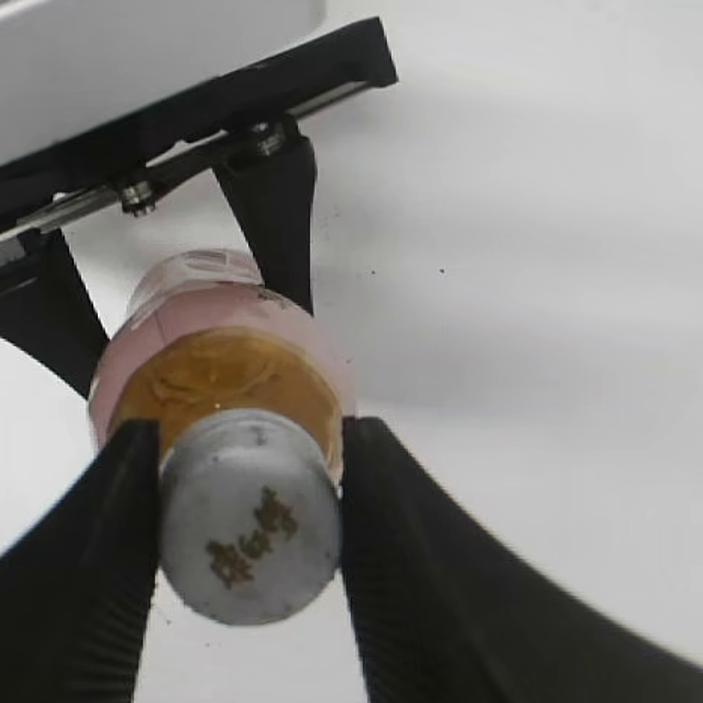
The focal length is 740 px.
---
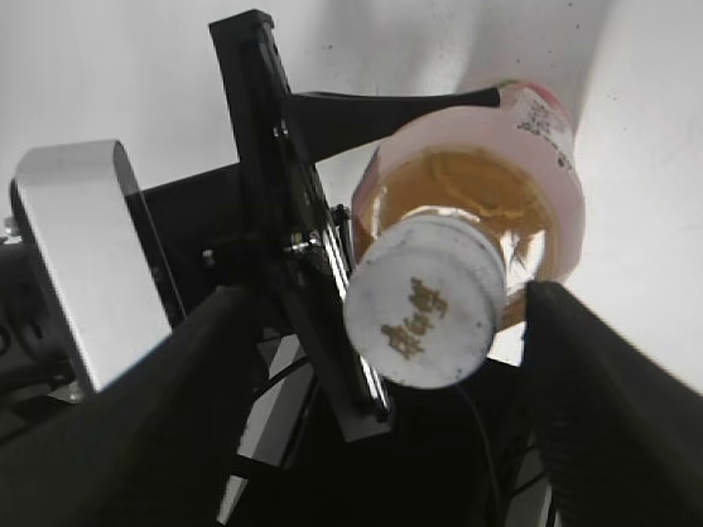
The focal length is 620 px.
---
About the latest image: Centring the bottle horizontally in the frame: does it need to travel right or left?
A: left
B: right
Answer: A
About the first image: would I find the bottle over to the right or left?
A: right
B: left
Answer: B
